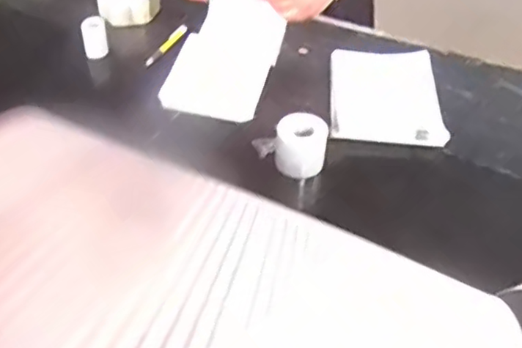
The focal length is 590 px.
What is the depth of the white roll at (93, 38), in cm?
105.1
